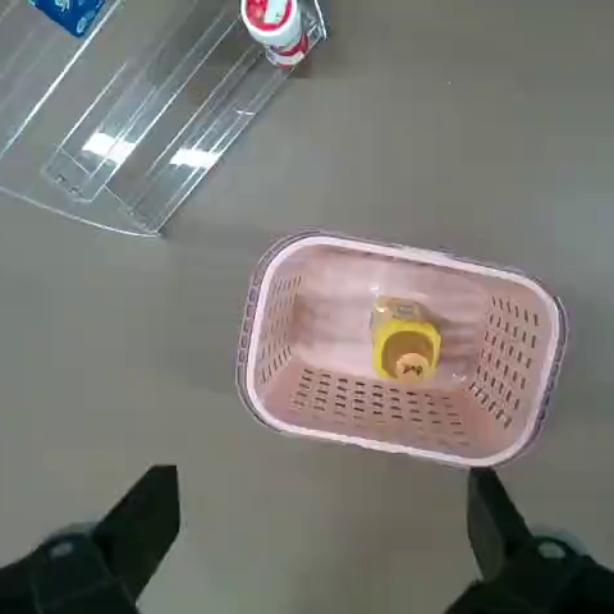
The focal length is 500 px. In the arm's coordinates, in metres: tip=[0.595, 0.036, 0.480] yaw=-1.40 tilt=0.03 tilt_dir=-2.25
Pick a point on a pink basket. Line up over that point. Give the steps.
Pink basket: pixel (308, 383)
Spot straight below the gripper: (346, 298)
Error right in the image ≈ -0.040 m
Error up in the image ≈ -0.085 m
Image right, in the arm's axes = (cos(yaw), sin(yaw)) = (cos(-1.40), sin(-1.40)) = (0.170, -0.985)
Image up, in the arm's axes = (-sin(yaw), cos(yaw)) = (0.985, 0.170)
Move = error right · image right + error up · image up = -0.040 · (0.170, -0.985) + (-0.085) · (0.985, 0.170) = (-0.091, 0.025) m
Target = tip + move = (0.595, 0.036) + (-0.091, 0.025) = (0.504, 0.061) m
Distance to move = √((-0.091)² + 0.025²) = 0.094 m
Already lined up (within 0.02 m)? 0.094 ≥ 0.02, so no
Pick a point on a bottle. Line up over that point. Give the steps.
Bottle: pixel (406, 338)
Spot straight below the gripper: (346, 298)
Error right in the image ≈ 0.057 m
Error up in the image ≈ -0.015 m
Image right, in the arm's axes = (cos(yaw), sin(yaw)) = (cos(-1.40), sin(-1.40)) = (0.170, -0.985)
Image up, in the arm's axes = (-sin(yaw), cos(yaw)) = (0.985, 0.170)
Move = error right · image right + error up · image up = 0.057 · (0.170, -0.985) + (-0.015) · (0.985, 0.170) = (-0.005, -0.059) m
Target = tip + move = (0.595, 0.036) + (-0.005, -0.059) = (0.590, -0.023) m
Distance to move = √((-0.005)² + (-0.059)²) = 0.059 m
Already lined up (within 0.02 m)? 0.059 ≥ 0.02, so no
